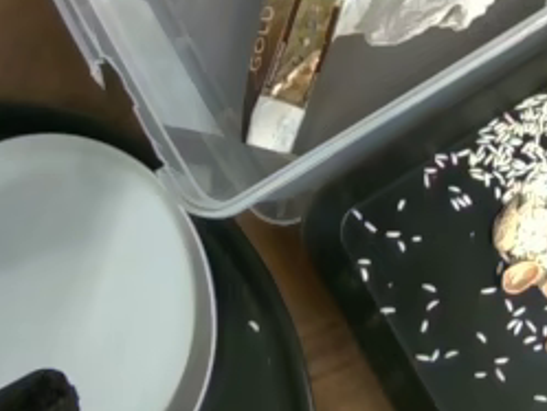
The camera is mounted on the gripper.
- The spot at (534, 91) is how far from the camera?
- Roughly 13.1 in from the viewpoint.
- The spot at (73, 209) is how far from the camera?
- Roughly 15.8 in from the viewpoint.
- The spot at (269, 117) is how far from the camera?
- Roughly 13.3 in from the viewpoint.
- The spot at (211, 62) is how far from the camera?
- Roughly 15.1 in from the viewpoint.
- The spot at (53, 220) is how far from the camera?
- Roughly 16.0 in from the viewpoint.
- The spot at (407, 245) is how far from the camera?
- Roughly 13.8 in from the viewpoint.
